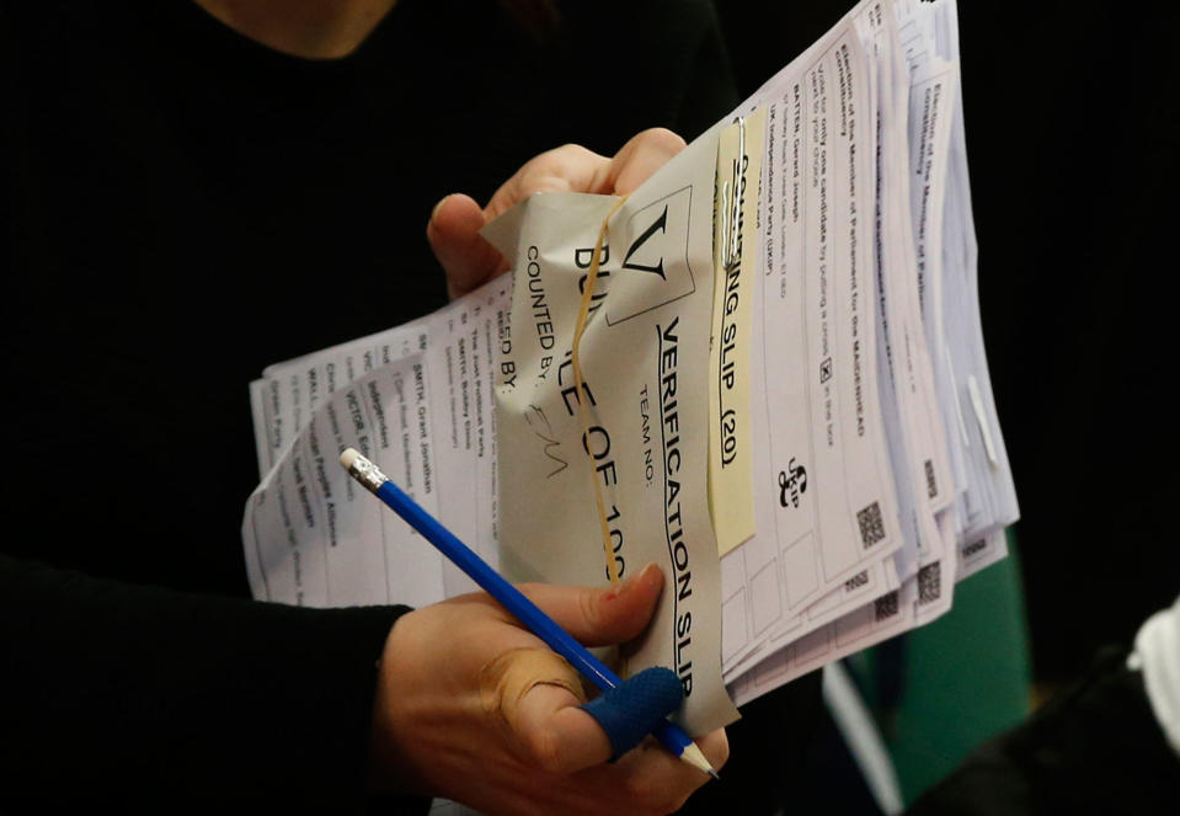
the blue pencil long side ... 18.2 cm
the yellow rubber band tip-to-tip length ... 14.7 cm
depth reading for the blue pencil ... 62.5 cm
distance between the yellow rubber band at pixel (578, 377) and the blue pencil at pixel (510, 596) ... 9.9 cm
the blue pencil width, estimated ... 0.7 cm
